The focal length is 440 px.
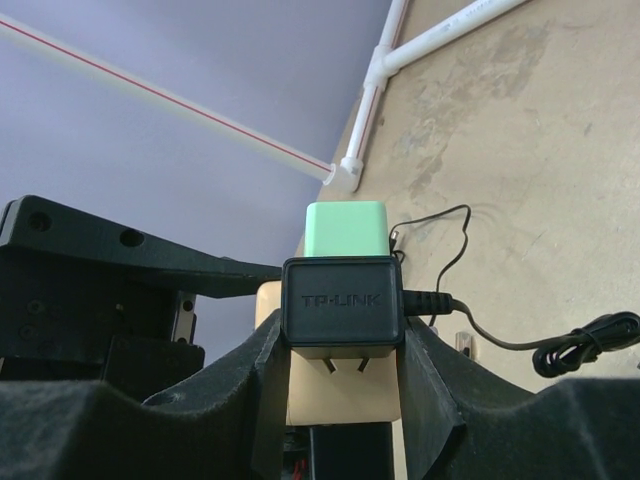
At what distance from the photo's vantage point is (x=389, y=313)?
0.12 m

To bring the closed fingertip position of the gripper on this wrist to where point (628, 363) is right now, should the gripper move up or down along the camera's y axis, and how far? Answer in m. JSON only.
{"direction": "down", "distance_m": 0.047}

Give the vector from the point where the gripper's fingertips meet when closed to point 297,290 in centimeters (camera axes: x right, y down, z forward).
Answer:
(-1.5, -1.4, -2.2)

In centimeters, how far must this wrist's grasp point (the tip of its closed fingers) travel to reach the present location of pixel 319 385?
3.1

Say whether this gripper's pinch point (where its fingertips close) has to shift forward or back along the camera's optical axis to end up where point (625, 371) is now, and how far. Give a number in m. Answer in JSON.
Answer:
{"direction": "forward", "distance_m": 0.101}

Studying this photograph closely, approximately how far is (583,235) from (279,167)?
1.739 ft

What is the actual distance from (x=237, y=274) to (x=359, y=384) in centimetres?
6.9

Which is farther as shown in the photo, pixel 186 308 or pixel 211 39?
pixel 211 39

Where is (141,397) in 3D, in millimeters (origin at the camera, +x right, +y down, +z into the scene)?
(-80, 71, 200)

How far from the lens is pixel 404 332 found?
119 mm

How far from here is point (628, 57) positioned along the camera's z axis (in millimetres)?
315

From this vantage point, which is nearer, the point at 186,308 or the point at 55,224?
the point at 55,224

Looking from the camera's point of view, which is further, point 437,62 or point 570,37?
point 437,62

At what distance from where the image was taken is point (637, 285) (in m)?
0.26

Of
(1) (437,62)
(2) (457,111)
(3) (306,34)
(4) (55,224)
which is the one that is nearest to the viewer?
(4) (55,224)

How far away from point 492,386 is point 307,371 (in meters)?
0.09

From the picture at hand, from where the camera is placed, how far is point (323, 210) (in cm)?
21.3

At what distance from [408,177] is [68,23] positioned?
0.50m

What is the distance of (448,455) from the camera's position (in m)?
0.07

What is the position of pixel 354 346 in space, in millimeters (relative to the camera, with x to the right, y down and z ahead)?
(10, 30, 120)

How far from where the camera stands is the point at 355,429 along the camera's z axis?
16.4cm

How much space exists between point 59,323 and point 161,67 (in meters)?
0.57

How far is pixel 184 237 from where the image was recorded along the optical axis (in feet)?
2.35

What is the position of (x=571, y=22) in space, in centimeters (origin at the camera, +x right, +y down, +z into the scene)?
(22.7, -19.6, 37.5)

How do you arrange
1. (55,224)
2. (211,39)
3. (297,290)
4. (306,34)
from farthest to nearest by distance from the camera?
1. (306,34)
2. (211,39)
3. (55,224)
4. (297,290)

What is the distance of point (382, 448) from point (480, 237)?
273 millimetres

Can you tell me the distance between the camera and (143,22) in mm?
638
